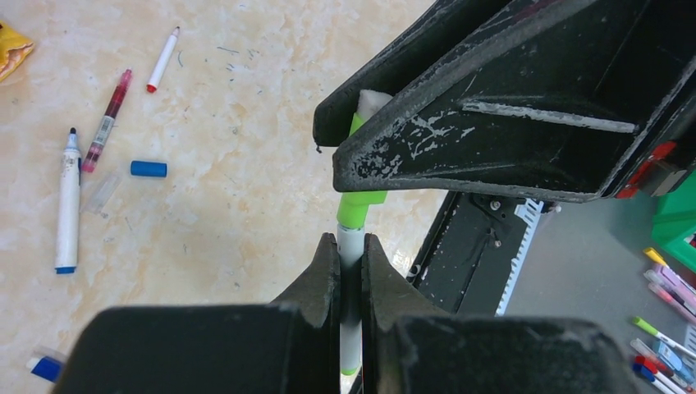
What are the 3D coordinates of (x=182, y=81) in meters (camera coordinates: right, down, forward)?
(-0.191, -0.129, 0.393)

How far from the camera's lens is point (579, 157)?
103mm

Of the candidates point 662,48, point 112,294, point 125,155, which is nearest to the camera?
point 662,48

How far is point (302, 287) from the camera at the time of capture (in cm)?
9.1

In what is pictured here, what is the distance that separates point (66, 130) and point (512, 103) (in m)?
0.414

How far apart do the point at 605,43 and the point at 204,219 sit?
1.193 feet

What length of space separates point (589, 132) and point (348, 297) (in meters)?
0.088

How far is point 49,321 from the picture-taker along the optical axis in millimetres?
309

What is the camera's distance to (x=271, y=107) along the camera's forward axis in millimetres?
424

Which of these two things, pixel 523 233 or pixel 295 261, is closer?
pixel 295 261

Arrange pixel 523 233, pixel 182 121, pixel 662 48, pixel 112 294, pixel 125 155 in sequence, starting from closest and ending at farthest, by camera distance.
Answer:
pixel 662 48, pixel 112 294, pixel 125 155, pixel 182 121, pixel 523 233

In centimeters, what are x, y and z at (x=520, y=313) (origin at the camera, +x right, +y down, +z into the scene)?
(22.7, 15.9, 48.0)

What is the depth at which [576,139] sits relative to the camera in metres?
0.103

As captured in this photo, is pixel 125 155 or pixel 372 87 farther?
pixel 125 155

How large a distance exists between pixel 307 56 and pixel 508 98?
0.411 meters

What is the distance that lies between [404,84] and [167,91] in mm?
373

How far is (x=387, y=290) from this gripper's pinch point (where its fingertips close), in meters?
0.060

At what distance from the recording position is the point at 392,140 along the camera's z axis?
85 millimetres

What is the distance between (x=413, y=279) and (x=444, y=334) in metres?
0.429

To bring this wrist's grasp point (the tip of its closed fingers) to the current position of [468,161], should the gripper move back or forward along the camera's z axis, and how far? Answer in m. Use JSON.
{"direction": "back", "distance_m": 0.050}

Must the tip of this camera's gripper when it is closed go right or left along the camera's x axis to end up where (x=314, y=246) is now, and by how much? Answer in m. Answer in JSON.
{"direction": "left", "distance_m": 0.045}

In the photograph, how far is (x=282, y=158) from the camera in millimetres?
415

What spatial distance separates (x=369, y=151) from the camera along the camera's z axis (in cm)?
8.4

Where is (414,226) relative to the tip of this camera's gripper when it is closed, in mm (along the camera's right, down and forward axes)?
(78, 18, 307)

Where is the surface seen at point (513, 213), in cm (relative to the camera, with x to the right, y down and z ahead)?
(22.8, 2.3, 50.6)

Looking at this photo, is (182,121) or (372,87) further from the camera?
(182,121)

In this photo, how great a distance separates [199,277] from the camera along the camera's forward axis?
1.174ft
